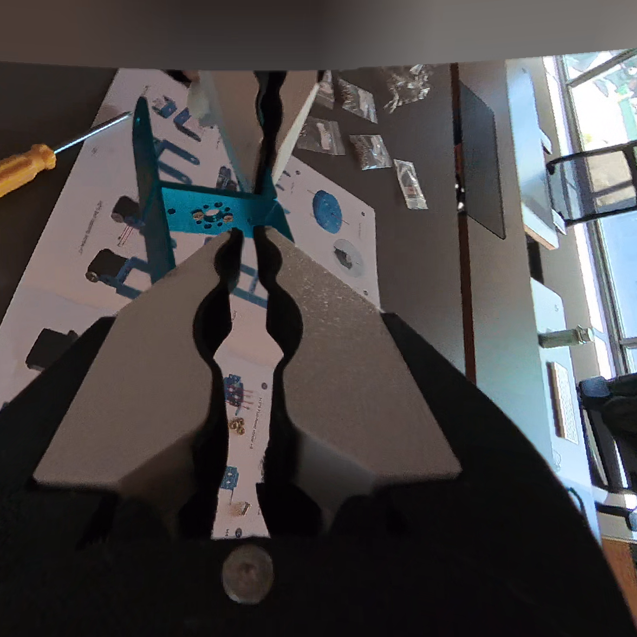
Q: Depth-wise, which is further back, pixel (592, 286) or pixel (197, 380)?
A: pixel (592, 286)
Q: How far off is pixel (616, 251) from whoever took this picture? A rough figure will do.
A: 357 cm
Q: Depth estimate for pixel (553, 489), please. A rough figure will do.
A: 7 cm
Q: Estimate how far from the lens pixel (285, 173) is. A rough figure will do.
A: 40 cm
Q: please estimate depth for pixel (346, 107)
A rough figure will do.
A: 48 cm
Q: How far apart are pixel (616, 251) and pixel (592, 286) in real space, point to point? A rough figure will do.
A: 35 cm
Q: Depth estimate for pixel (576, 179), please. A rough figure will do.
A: 268 cm
